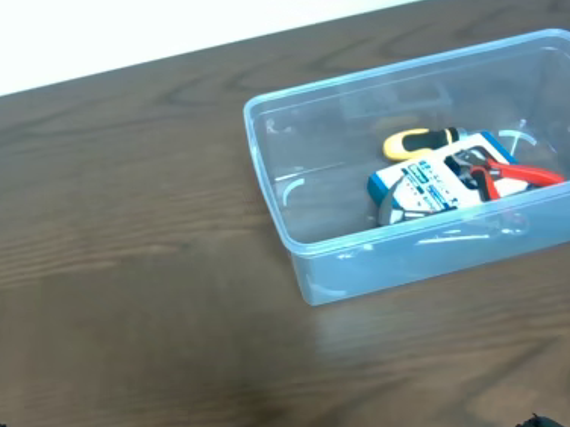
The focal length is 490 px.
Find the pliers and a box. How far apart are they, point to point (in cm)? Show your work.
Pliers: at (481, 168), depth ≈ 45.0 cm
Box: at (531, 87), depth ≈ 49.4 cm
Difference across the image ≈ 11.6 cm
Depth difference = 49.4 − 45.0 = 4.4 cm
Distance = √(difference across the image² + depth difference²) = √(11.6² + 4.4²) = 12.4 cm
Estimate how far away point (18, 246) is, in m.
0.515
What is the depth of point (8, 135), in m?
0.630
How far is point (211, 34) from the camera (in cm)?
66.9
